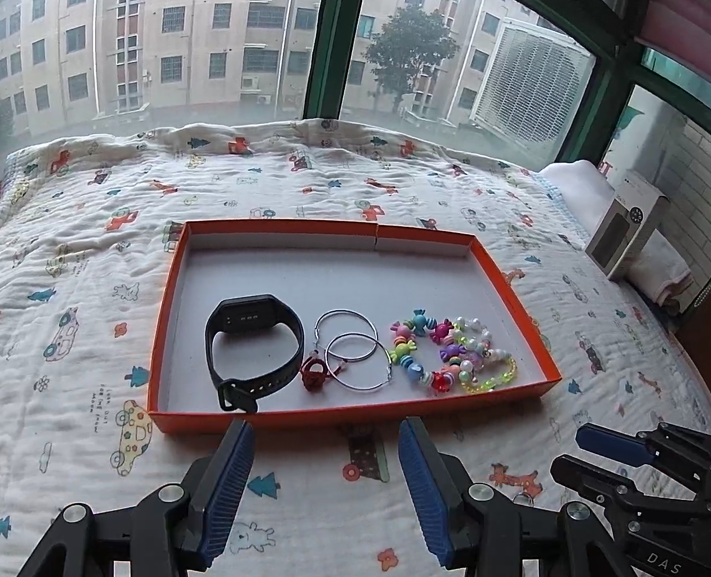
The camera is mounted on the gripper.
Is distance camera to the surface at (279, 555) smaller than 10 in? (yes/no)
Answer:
Yes.
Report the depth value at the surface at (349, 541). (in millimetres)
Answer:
155 mm.
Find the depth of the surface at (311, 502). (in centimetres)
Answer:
16.8 cm.
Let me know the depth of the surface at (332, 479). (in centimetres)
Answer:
18.2 cm.
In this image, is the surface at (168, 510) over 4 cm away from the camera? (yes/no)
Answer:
Yes.
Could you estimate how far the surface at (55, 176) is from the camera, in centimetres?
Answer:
33.8 cm.
